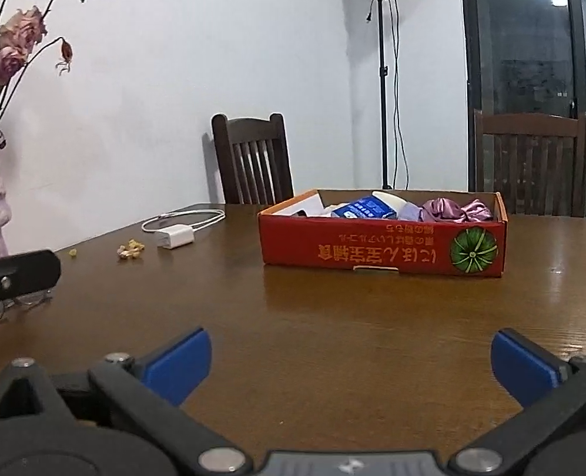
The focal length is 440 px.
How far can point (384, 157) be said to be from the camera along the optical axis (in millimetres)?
2028

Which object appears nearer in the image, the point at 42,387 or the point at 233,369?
the point at 42,387

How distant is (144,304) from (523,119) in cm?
130.2

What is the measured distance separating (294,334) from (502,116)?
1247mm

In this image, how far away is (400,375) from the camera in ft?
1.053

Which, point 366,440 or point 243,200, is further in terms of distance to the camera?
point 243,200

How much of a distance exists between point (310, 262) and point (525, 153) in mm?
1140

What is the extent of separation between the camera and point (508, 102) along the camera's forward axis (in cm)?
197.7

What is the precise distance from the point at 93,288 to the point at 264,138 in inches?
37.73

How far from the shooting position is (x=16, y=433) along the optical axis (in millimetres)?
53

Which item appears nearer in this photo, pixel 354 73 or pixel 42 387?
pixel 42 387

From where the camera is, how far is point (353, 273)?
553 mm

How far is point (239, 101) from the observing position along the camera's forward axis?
4.352ft

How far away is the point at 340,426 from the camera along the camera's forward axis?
270 millimetres

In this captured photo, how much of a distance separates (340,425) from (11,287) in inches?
8.45

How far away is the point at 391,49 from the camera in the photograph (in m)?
1.996

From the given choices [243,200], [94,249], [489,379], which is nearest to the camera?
[489,379]

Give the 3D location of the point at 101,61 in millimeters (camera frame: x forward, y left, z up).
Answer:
(830, 425, 372)

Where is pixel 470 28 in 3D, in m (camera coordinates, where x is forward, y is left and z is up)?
(1.897, -0.869, 1.067)

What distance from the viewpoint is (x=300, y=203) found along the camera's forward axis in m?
0.726

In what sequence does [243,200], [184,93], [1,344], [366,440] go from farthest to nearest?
[243,200], [184,93], [1,344], [366,440]

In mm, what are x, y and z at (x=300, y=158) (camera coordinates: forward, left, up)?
(1752, -28, 318)

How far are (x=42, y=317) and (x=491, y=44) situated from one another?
2.248 meters
